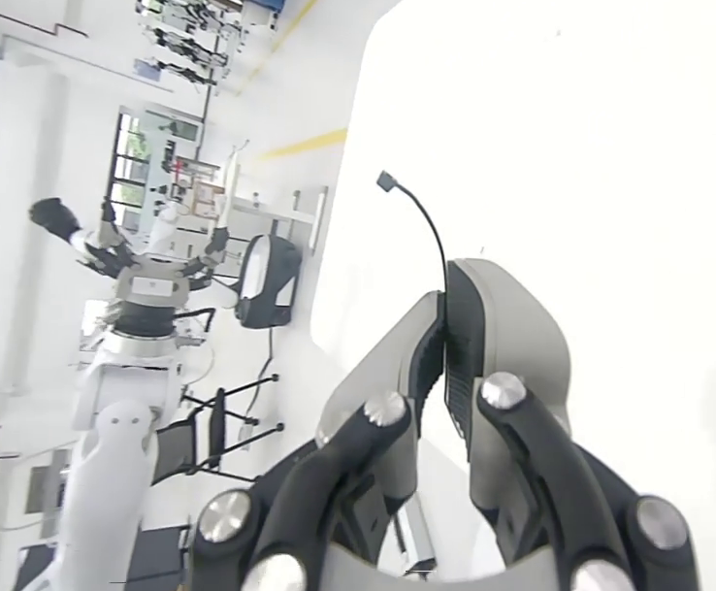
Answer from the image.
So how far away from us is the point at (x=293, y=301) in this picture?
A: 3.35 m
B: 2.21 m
A
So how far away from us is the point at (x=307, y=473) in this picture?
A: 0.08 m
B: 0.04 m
A
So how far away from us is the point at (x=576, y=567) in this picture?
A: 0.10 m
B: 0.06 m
B
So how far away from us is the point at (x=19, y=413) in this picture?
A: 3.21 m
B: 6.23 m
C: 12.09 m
B
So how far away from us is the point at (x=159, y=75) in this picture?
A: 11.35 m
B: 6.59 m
B
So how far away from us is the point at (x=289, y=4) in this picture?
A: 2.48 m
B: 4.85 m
B
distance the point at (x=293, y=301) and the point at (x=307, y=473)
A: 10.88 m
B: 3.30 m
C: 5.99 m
B
